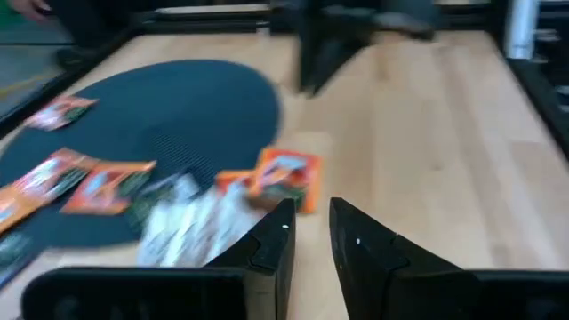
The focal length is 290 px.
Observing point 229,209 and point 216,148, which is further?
point 216,148

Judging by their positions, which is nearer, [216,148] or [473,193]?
[473,193]

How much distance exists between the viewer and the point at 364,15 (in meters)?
0.239

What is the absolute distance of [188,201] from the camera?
0.297 meters

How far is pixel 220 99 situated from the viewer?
1.432ft

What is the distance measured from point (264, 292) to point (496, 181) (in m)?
0.317

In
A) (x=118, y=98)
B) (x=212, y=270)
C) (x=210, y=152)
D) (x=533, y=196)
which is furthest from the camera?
(x=118, y=98)

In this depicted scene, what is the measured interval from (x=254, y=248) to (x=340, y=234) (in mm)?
38

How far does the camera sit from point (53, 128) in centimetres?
41.8

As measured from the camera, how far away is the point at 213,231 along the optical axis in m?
0.185

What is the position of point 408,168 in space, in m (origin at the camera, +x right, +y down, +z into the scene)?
(0.131, 0.006, 0.310)

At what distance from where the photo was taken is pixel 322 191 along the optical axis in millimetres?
299

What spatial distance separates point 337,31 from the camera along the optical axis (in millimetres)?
251

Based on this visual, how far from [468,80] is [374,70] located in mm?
135

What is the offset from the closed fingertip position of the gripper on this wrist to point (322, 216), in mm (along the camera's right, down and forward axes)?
(24, 33, 167)

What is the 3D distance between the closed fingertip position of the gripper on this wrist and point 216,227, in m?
0.099

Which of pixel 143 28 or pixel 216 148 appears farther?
pixel 143 28

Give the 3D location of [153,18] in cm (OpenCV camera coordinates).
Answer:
(-31.9, -34.4, 68.0)

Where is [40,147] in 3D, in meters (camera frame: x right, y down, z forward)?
(-0.342, -0.021, 0.395)

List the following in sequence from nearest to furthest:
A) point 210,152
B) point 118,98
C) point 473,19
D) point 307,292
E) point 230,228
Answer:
point 230,228 < point 307,292 < point 210,152 < point 118,98 < point 473,19

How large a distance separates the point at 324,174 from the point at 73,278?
287 millimetres

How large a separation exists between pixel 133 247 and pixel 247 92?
0.266m

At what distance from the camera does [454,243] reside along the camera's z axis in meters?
0.245

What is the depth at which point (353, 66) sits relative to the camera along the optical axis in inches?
18.87

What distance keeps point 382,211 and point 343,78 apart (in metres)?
0.253

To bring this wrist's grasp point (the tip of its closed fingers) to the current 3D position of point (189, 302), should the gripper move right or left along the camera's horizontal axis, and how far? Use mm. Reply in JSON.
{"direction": "left", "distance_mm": 22}

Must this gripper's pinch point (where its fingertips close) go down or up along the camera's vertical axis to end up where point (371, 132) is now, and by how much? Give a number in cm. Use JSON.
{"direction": "up", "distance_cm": 5.7}
